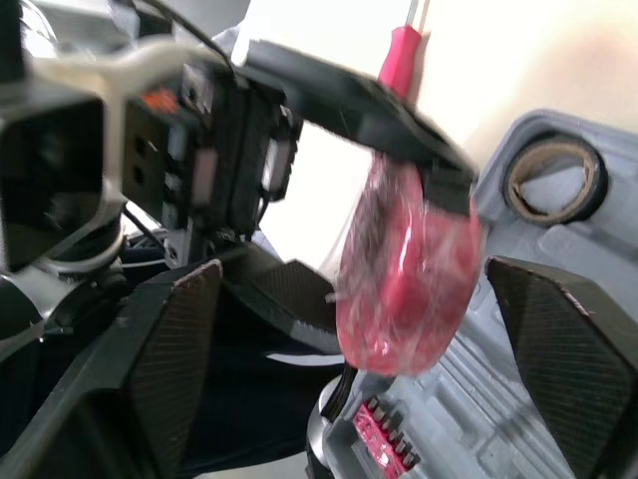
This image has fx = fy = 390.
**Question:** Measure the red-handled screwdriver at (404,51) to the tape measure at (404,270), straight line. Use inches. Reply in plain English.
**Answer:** Straight-line distance, the red-handled screwdriver at (404,51) to the tape measure at (404,270): 9.4 inches.

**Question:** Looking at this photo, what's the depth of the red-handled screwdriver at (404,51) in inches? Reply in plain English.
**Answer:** Judging by eye, the red-handled screwdriver at (404,51) is 10.8 inches from the camera.

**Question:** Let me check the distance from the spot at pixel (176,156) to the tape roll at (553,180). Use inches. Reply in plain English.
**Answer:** The vector from the spot at pixel (176,156) to the tape roll at (553,180) has a length of 6.6 inches.

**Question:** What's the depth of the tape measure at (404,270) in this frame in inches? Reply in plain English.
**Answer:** The depth at the tape measure at (404,270) is 3.3 inches.

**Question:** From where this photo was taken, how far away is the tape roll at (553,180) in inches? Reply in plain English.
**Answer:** The range from the camera to the tape roll at (553,180) is 7.2 inches.

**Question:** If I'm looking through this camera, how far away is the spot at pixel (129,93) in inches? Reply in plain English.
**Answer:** The z-distance from the camera to the spot at pixel (129,93) is 4.8 inches.

